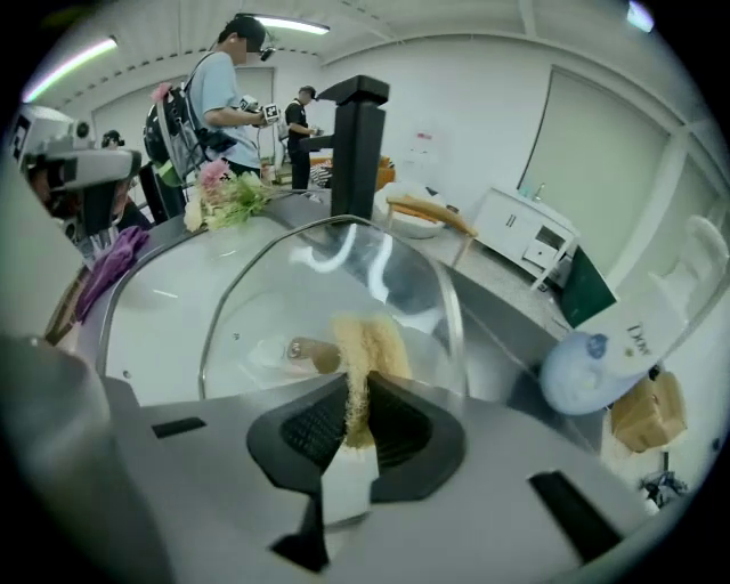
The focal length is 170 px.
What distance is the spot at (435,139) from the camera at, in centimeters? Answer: 173
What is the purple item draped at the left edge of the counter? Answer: A rubber glove or cloth
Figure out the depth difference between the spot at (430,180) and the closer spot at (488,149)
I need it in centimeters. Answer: 65
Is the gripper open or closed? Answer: Closed
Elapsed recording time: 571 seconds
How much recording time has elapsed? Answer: The elapsed recording time is 571 seconds.
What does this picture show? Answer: A fisheye view from a gripper holding a brush-like tool over a sink, with a clear lid, flowers and a blue bottle nearby and people standing in a white room behind.
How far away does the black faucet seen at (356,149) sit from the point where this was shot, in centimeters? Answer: 15
